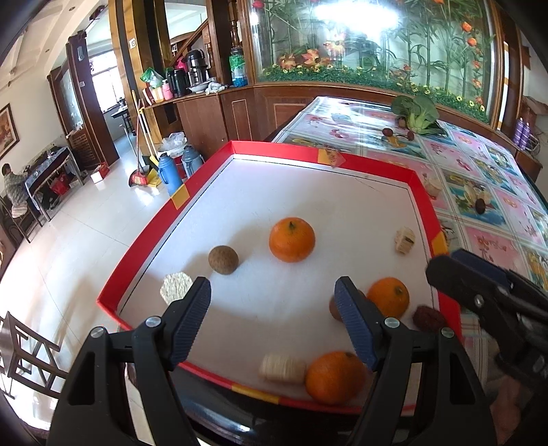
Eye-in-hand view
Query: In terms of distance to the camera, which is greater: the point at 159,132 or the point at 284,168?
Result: the point at 159,132
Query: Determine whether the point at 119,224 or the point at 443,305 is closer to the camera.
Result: the point at 443,305
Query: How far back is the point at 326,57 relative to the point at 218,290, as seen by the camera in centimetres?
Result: approximately 81.1 centimetres
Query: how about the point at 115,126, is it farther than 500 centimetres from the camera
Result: no
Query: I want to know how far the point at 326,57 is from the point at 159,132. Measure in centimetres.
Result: approximately 153.0 centimetres
